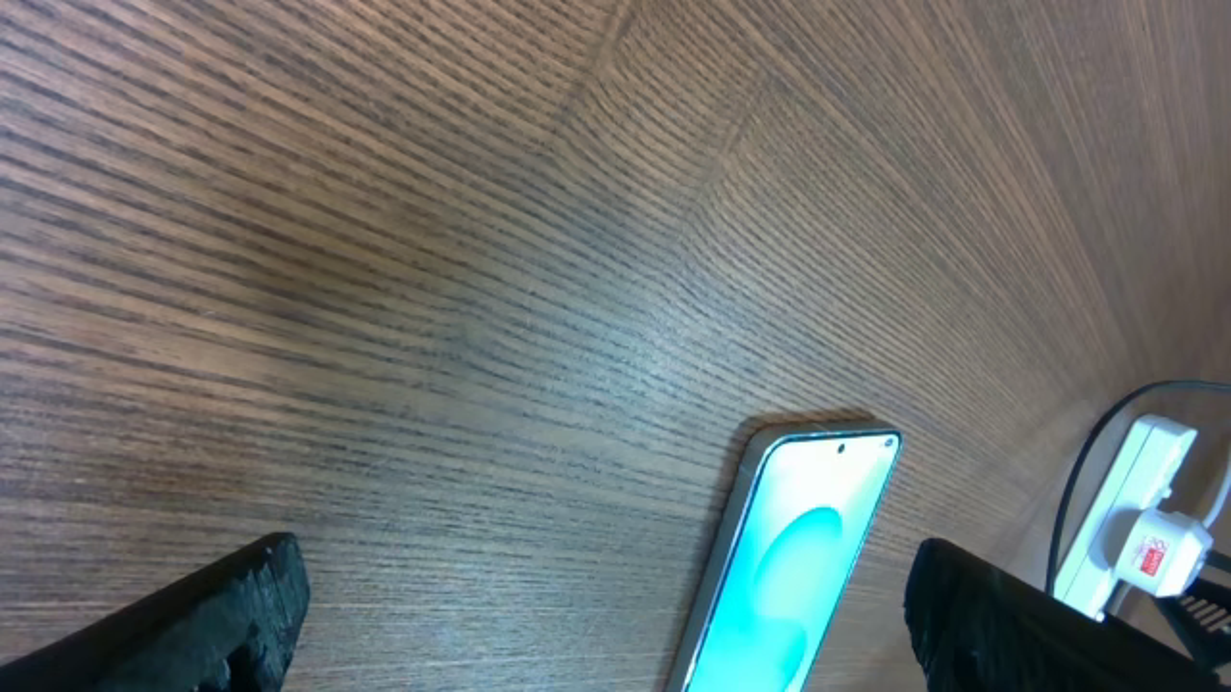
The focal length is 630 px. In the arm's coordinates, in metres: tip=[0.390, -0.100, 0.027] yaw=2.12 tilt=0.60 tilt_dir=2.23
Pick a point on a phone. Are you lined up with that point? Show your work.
Phone: at (814, 468)
Spot straight below the gripper: (496, 446)
Gap right in the picture ≈ 0.094 m
Gap up in the picture ≈ -0.035 m
Picture right, in the arm's axes = (cos(yaw), sin(yaw)) = (cos(2.12), sin(2.12)) = (-0.522, 0.853)
Picture up, in the arm's axes = (-sin(yaw), cos(yaw)) = (-0.853, -0.522)
Move = gap right · picture right + gap up · picture up = 0.094 · (-0.522, 0.853) + (-0.035) · (-0.853, -0.522) = (-0.019, 0.098) m
Target = tip + move = (0.390, -0.100) + (-0.019, 0.098) = (0.371, -0.002) m
Length of the move = √((-0.019)² + 0.098²) = 0.100 m
Lined up (within 0.02 m)? 0.100 ≥ 0.02, so no
